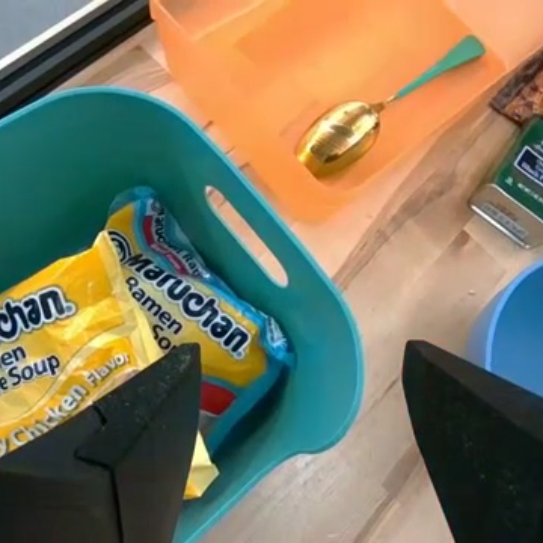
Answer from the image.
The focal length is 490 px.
**Can you tell how far the teal bin @ (270, 287) is from the camera, in cm? No need to be exact. Spell it out.**
twenty-four centimetres

